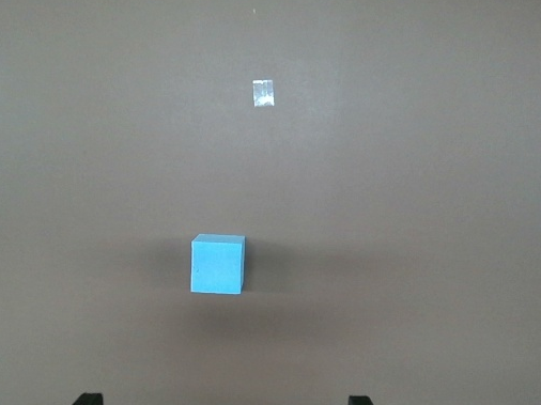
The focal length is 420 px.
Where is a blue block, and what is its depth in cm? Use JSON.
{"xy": [218, 255], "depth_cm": 48.4}
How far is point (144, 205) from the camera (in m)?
0.53
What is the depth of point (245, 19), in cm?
47.8
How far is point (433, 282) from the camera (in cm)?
54.1
